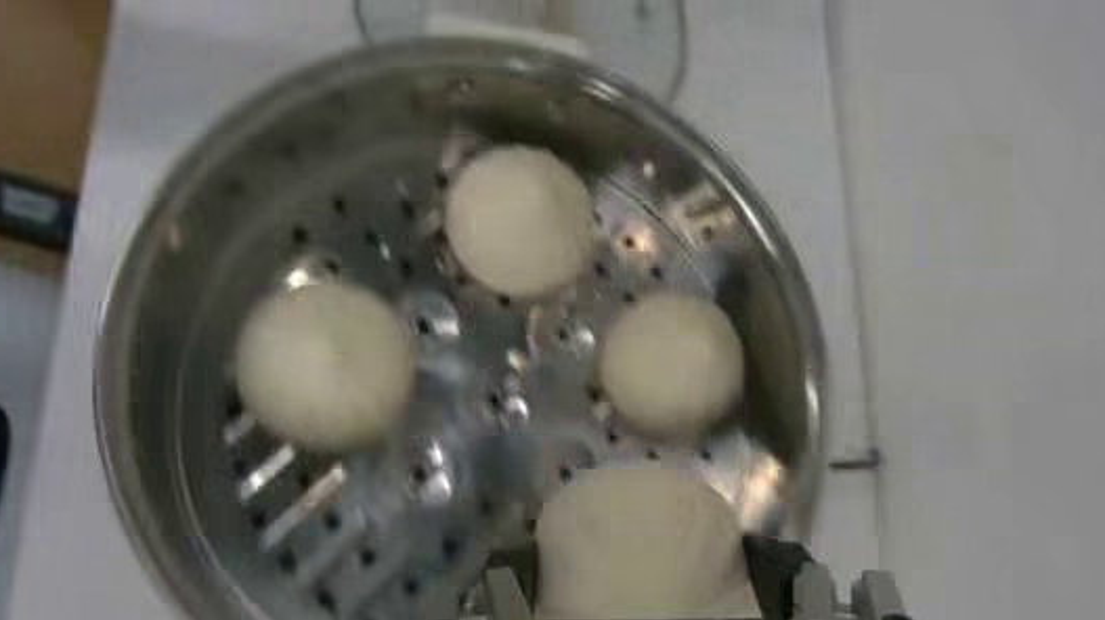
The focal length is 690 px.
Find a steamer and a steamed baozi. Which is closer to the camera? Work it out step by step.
Steamer: pixel (191, 252), depth: about 29.0 cm
Steamed baozi: pixel (523, 218), depth: about 33.6 cm
Depths: 29.0 < 33.6
Closer to the camera: steamer
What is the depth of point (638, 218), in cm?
39.1
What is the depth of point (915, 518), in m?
0.543
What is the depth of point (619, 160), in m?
0.369
